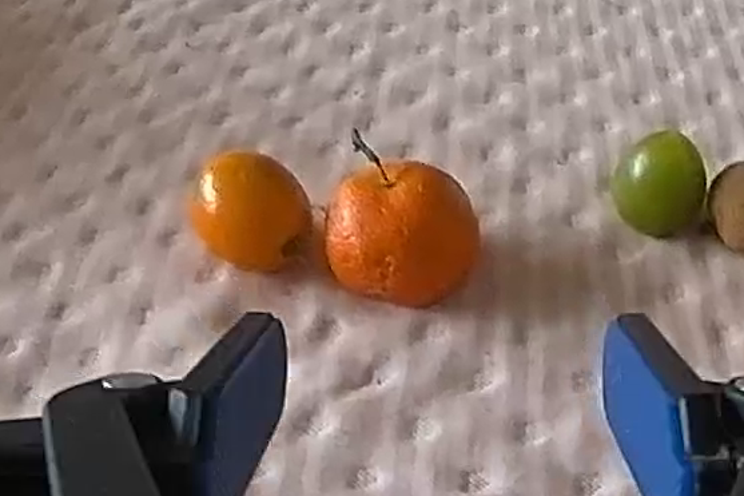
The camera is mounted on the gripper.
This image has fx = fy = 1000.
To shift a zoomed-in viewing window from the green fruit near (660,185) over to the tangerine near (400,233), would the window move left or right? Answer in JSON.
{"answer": "left"}
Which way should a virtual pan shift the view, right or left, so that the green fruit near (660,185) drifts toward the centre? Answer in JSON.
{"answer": "right"}
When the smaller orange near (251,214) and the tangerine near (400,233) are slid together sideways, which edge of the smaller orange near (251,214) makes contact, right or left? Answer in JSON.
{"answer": "right"}
